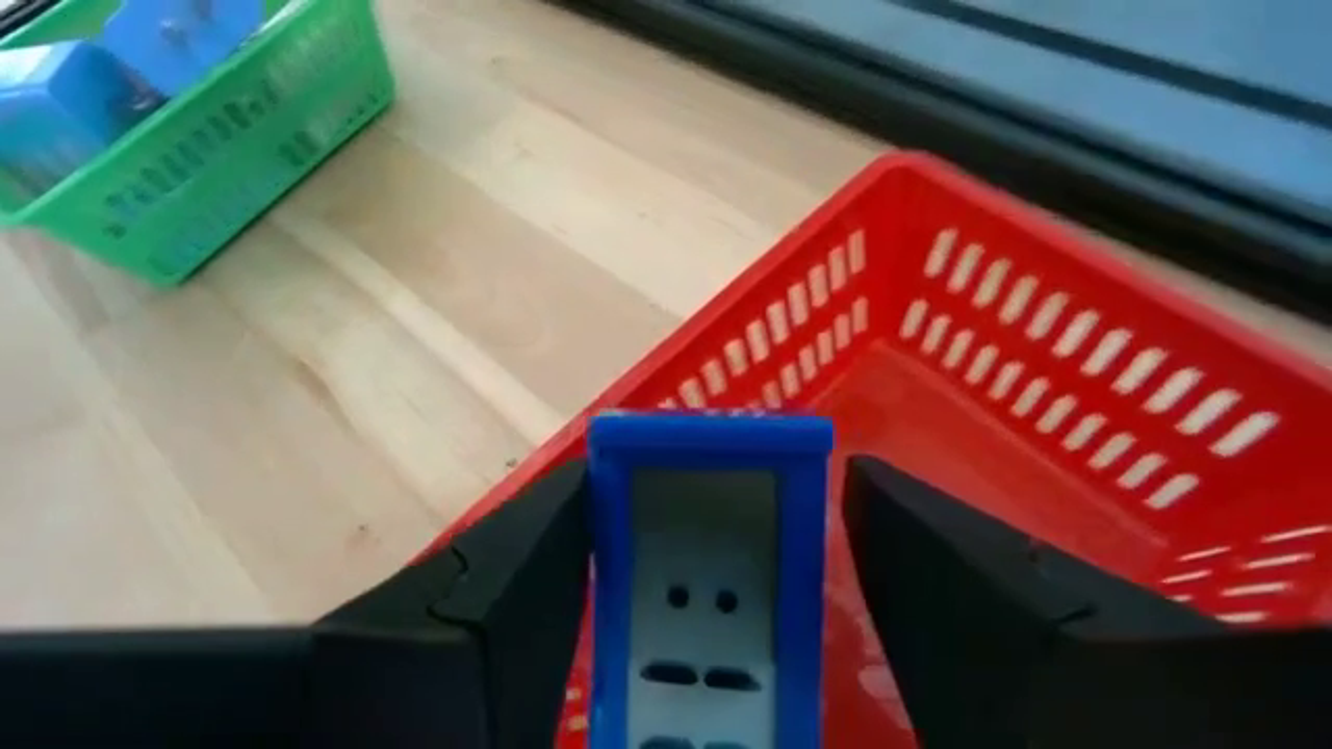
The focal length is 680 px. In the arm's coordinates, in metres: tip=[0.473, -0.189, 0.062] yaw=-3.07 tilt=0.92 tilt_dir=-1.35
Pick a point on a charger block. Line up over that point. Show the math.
Charger block: pixel (710, 481)
Spot straight below the gripper: (728, 485)
Gap right in the picture ≈ 0.000 m
Gap up in the picture ≈ -0.006 m
Picture right, in the arm's axes = (cos(yaw), sin(yaw)) = (cos(-3.07), sin(-3.07)) = (-0.997, -0.072)
Picture up, in the arm's axes = (-sin(yaw), cos(yaw)) = (0.072, -0.997)
Move = gap right × picture right + gap up × picture up = 0.000 × (-0.997, -0.072) + (-0.006) × (0.072, -0.997) = (0.000, 0.006) m
Goal = tip + move = (0.473, -0.189) + (0.000, 0.006) = (0.473, -0.183) m
Length of the move = √(0.000² + 0.006²) = 0.006 m
Already lined up (within 0.02 m)? 0.006 < 0.02, so yes
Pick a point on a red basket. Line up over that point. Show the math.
Red basket: pixel (1002, 363)
Spot straight below the gripper: (728, 485)
Gap right in the picture ≈ 0.063 m
Gap up in the picture ≈ 0.045 m
Picture right, in the arm's axes = (cos(yaw), sin(yaw)) = (cos(-3.07), sin(-3.07)) = (-0.997, -0.072)
Picture up, in the arm's axes = (-sin(yaw), cos(yaw)) = (0.072, -0.997)
Move = gap right × picture right + gap up × picture up = 0.063 × (-0.997, -0.072) + 0.045 × (0.072, -0.997) = (-0.060, -0.049) m
Goal = tip + move = (0.473, -0.189) + (-0.060, -0.049) = (0.413, -0.238) m
Length of the move = √((-0.060)² + (-0.049)²) = 0.077 m
Already lined up (within 0.02 m)? 0.077 ≥ 0.02, so no
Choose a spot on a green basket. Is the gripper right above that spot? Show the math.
Green basket: pixel (150, 209)
Spot straight below the gripper: (728, 485)
Gap right in the picture ≈ -0.196 m
Gap up in the picture ≈ 0.126 m
Picture right, in the arm's axes = (cos(yaw), sin(yaw)) = (cos(-3.07), sin(-3.07)) = (-0.997, -0.072)
Picture up, in the arm's axes = (-sin(yaw), cos(yaw)) = (0.072, -0.997)
Move = gap right × picture right + gap up × picture up = -0.196 × (-0.997, -0.072) + 0.126 × (0.072, -0.997) = (0.204, -0.112) m
Goal = tip + move = (0.473, -0.189) + (0.204, -0.112) = (0.677, -0.301) m
Length of the move = √(0.204² + (-0.112)²) = 0.233 m
Lined up (within 0.02 m)? 0.233 ≥ 0.02, so no
